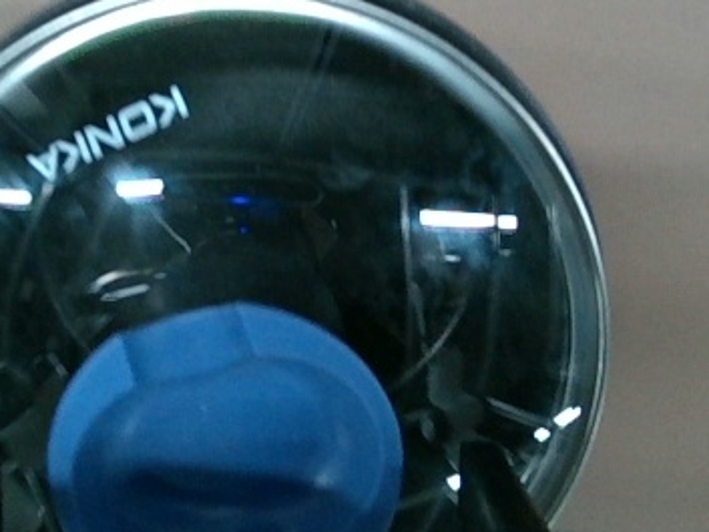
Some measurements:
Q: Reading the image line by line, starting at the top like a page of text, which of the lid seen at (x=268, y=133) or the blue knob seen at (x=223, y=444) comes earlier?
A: the lid
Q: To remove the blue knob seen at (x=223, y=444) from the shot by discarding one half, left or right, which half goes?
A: left
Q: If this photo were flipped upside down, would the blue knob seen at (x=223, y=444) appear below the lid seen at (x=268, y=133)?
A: no
